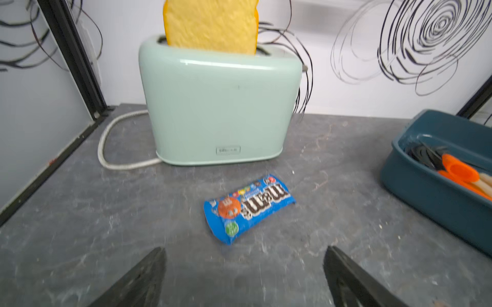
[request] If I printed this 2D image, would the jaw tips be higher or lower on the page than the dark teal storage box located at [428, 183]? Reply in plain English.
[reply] In the 2D image, the jaw tips appear lower than the dark teal storage box located at [428, 183].
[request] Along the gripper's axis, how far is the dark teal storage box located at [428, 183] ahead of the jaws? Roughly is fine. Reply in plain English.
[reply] Looking down the gripper's axis, the fingertips are behind the dark teal storage box located at [428, 183] by 14 centimetres.
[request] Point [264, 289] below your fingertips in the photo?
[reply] Yes.
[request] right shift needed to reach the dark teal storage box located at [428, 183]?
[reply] yes
